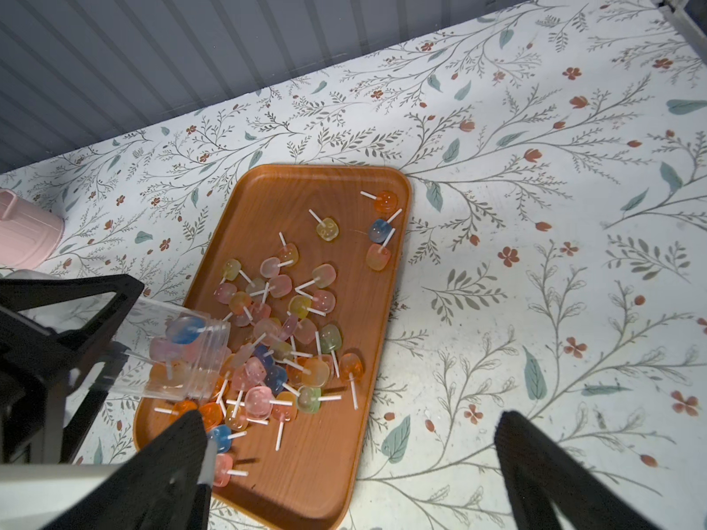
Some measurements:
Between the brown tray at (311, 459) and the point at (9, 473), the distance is 17.6cm.
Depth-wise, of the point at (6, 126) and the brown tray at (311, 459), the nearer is the brown tray at (311, 459).
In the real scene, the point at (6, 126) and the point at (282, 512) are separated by 74.4cm, point to point.
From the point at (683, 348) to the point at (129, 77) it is 69.6cm.
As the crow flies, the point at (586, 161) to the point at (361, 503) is 32.9cm.
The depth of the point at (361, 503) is 22.0cm.
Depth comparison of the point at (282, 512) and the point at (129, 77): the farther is the point at (129, 77).
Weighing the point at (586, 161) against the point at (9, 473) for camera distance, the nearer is the point at (9, 473).
